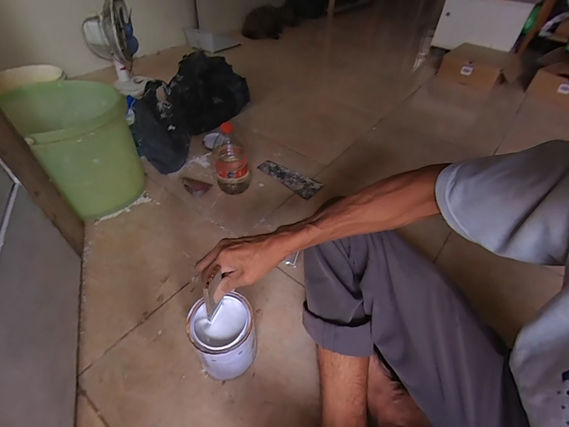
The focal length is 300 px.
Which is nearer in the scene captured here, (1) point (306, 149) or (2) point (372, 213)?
(2) point (372, 213)

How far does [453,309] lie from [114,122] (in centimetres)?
76.4

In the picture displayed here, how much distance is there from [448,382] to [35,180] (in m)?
0.756

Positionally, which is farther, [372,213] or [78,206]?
[78,206]

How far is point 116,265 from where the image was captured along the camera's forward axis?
0.677 meters

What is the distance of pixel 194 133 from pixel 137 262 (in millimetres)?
508

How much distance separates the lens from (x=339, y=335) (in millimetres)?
453

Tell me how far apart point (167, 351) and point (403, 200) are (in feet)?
1.618

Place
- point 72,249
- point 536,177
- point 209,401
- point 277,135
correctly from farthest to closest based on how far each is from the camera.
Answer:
point 277,135 → point 72,249 → point 209,401 → point 536,177

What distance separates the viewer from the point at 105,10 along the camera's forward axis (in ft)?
3.566

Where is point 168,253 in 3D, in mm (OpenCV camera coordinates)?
(-280, 95, 715)

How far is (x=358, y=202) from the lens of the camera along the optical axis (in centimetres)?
41.1

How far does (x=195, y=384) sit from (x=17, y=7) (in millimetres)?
1969

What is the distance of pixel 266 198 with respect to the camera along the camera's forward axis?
2.794 feet

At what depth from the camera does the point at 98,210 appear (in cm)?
76.0

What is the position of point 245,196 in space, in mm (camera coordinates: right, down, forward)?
(-114, -50, 854)

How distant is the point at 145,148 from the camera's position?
0.868 m

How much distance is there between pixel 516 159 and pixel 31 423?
2.104 feet

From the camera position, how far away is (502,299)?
2.099ft

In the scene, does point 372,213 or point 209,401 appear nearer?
point 372,213

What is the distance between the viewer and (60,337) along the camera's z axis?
1.644ft

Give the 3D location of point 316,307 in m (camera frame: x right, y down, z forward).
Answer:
(0.054, 0.159, 0.503)

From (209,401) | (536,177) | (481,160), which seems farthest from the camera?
(209,401)
